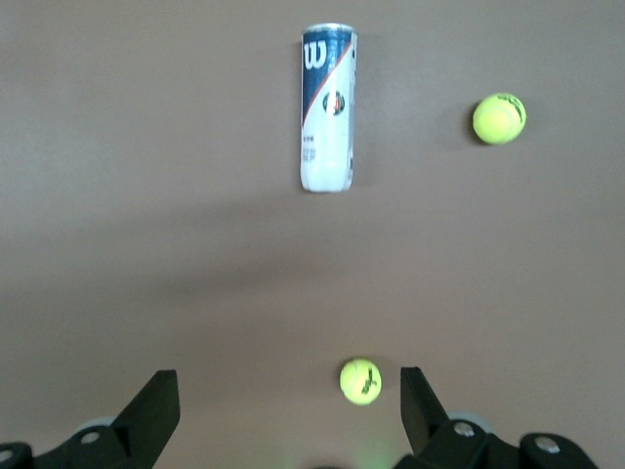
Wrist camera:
displacement to the can at (328, 43), fingertip origin, gripper axes
Use cm. Count right and up and forward as positive.
(3.1, 26.4, 34.1)
